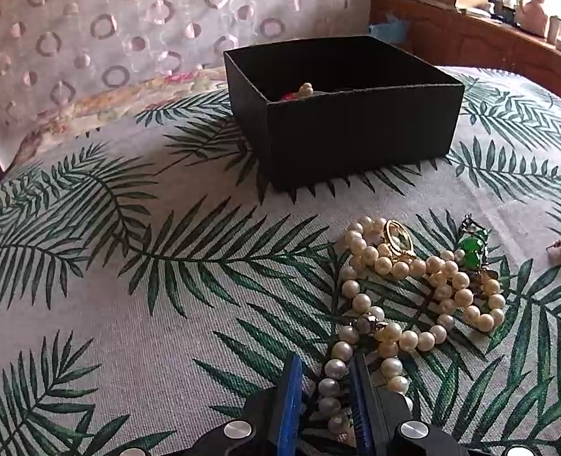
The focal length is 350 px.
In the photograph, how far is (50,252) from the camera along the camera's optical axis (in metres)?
0.190

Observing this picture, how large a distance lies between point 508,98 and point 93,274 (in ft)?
1.406

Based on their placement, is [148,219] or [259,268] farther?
[148,219]

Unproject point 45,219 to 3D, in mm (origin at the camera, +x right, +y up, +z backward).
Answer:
(-176, 13, -217)

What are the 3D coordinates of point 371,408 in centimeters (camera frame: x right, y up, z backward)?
(2.3, -4.7, -8.0)

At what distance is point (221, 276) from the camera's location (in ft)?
0.534

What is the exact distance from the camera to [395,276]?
0.148 metres

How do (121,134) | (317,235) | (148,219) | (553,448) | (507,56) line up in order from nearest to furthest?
(553,448), (317,235), (148,219), (121,134), (507,56)

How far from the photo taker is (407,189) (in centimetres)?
19.9

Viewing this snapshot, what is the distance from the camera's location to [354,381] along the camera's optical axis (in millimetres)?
97

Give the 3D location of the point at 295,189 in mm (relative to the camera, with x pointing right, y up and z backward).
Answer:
(9, 23, -205)

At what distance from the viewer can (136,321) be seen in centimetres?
14.8

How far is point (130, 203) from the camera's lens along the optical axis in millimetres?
212

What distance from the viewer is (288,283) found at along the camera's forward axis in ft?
0.512

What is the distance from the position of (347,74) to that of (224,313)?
23.4cm

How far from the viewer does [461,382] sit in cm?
11.3

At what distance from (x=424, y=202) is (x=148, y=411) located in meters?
0.178

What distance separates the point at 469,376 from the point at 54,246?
0.243 m

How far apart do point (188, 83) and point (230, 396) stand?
128.7 cm

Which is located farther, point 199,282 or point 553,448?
point 199,282

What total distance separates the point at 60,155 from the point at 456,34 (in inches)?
69.46

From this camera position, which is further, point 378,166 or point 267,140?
point 378,166

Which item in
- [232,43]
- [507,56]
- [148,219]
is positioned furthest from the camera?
[232,43]
